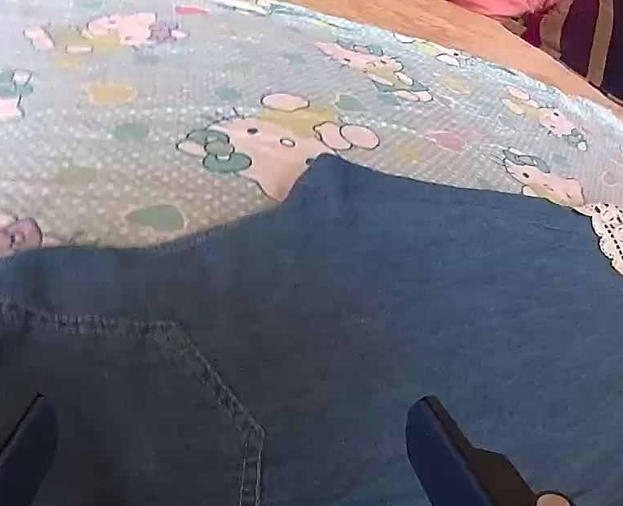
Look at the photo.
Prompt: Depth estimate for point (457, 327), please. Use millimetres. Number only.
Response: 230

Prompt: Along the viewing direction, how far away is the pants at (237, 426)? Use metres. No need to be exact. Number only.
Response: 0.16

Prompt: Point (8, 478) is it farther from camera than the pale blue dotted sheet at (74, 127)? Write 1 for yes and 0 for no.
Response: 0

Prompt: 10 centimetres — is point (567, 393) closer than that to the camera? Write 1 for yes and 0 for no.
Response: 0

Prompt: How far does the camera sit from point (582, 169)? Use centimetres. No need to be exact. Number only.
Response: 46

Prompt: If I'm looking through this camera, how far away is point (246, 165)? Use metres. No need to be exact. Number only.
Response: 0.29

